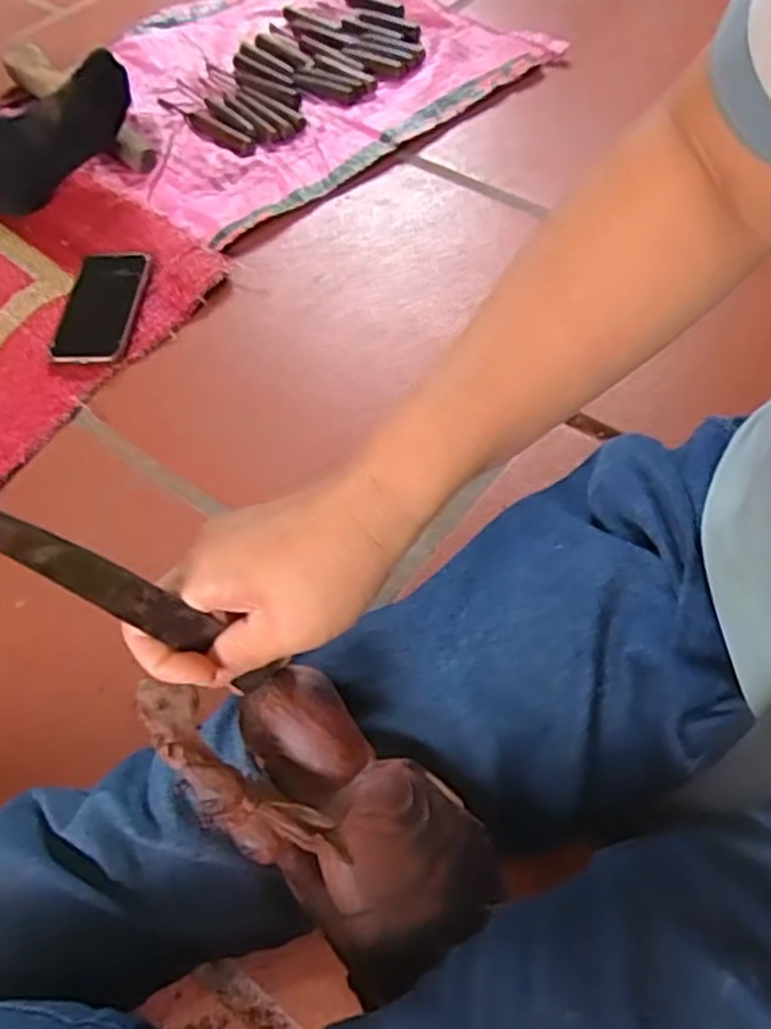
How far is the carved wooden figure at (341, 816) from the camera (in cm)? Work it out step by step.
Opposite edges: (148, 677), (413, 986)
True size parallel to the image plane: about 18.6 cm
Apparent size = sqrt((413 - 148)^2 + (986 - 677)^2) = 407 px
Focal length: about 780 px
Distance from the camera = focal length * true size / apparent size = 780 * 18.6 / 407 = 35.6 cm
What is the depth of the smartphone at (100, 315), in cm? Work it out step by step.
Opposite edges: (120, 253), (83, 364)
True size parallel to the image plane: about 12.1 cm
Apparent size = sqrt((120 - 83)^2 + (364 - 253)^2) = 117 px
Distance from the camera = focal length * true size / apparent size = 780 * 12.1 / 117 = 80.7 cm
